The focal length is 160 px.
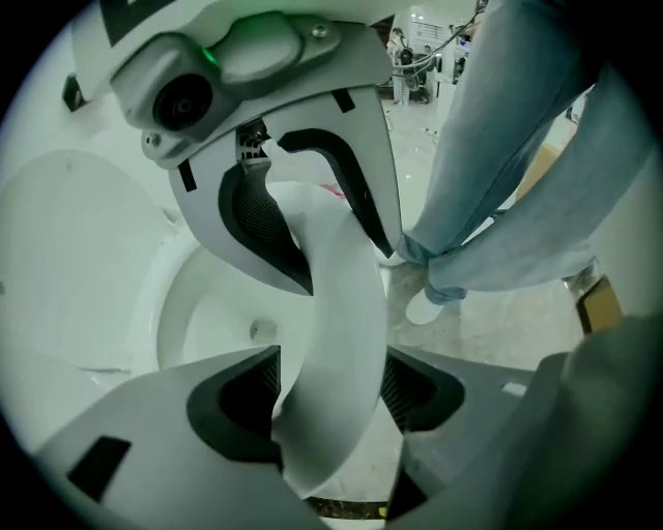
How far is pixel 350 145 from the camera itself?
6.5 centimetres

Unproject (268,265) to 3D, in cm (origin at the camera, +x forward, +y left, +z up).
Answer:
(10.5, 4.4, 0.0)

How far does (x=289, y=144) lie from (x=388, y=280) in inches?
23.72

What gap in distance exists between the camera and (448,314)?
0.50m

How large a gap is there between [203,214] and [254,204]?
3.8 cm

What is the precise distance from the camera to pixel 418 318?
0.49 meters

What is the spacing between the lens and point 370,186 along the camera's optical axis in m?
0.08

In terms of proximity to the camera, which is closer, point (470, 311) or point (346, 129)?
point (346, 129)

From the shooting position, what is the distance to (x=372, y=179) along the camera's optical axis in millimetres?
77

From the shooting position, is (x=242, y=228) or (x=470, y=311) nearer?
(x=242, y=228)

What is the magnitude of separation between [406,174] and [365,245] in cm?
95.5

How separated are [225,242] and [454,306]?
704 millimetres

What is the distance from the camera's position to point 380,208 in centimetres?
9.1

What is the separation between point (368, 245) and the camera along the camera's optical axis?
0.10m

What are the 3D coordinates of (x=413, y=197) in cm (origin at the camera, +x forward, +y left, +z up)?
(71.3, -42.2, 35.2)

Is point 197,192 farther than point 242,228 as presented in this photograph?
No

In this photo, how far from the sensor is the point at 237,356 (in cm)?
5.0
